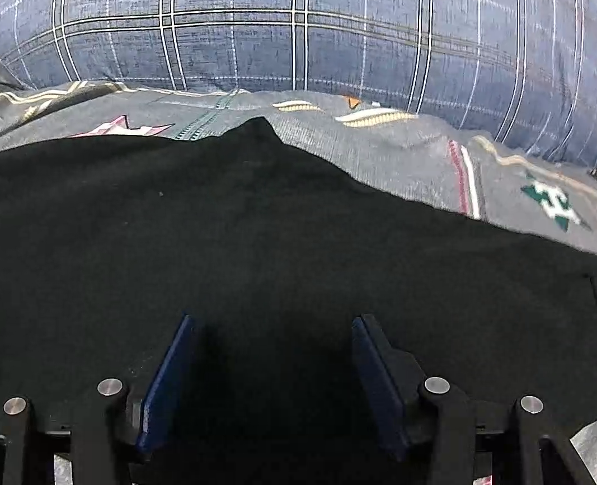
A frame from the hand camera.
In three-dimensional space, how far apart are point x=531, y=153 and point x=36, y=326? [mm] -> Looks like 615 millimetres.
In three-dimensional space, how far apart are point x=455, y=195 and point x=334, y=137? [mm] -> Looks like 112 millimetres.
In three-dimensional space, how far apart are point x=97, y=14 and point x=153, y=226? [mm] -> Looks like 345 millimetres.
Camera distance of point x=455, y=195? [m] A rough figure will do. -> It's roughly 0.25 metres from the lens.
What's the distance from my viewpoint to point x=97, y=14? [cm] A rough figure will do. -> Looks like 30 centimetres.
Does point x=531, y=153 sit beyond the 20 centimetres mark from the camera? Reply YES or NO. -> YES
